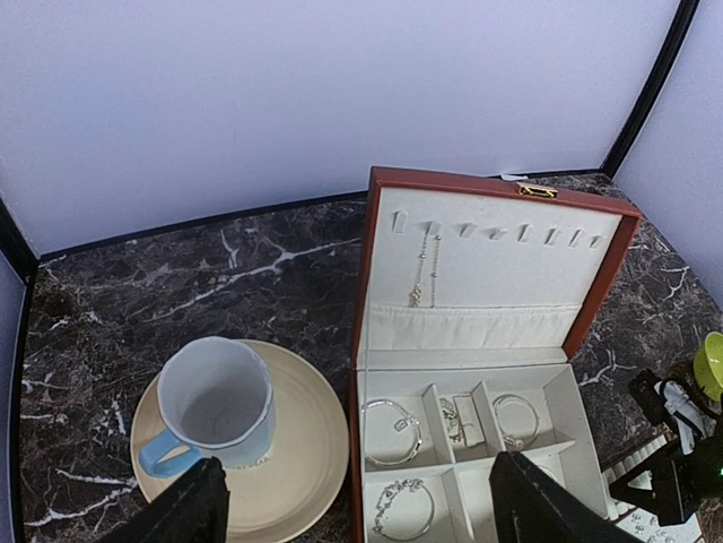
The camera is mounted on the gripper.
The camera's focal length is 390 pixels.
For moving the cream plate near [279, 497] to the mug near [217, 407], state the direction in the image: up or down.
up
Which way along the left-right axis of the frame is the cream plate near [279, 497] from the hand?
left
Lateral avoidance of the mug near [217, 407]: which direction should the gripper move?
right
Would the gripper's fingertips be past the mug near [217, 407] after a 10 centimetres push forward? Answer yes or no.
No
